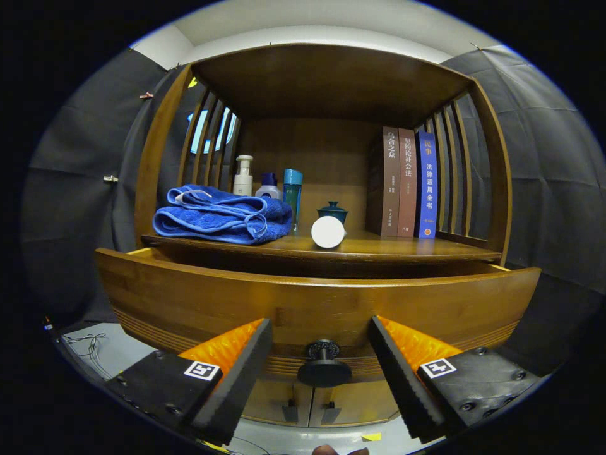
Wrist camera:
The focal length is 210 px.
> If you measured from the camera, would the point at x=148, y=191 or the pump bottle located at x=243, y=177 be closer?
point at x=148, y=191
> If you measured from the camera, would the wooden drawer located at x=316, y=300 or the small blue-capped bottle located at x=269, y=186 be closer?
wooden drawer
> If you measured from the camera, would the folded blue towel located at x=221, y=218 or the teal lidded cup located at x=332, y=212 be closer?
folded blue towel
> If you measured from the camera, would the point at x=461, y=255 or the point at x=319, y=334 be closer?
point at x=319, y=334
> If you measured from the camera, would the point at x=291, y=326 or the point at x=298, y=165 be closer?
point at x=291, y=326
